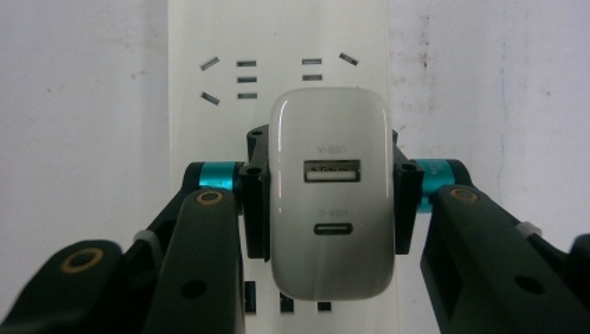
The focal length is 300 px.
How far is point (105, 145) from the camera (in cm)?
14.5
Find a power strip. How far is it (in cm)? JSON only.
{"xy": [278, 35], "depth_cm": 11.7}
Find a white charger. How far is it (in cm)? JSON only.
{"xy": [331, 202], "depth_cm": 8.0}
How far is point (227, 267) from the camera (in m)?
0.05
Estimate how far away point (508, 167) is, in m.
0.14
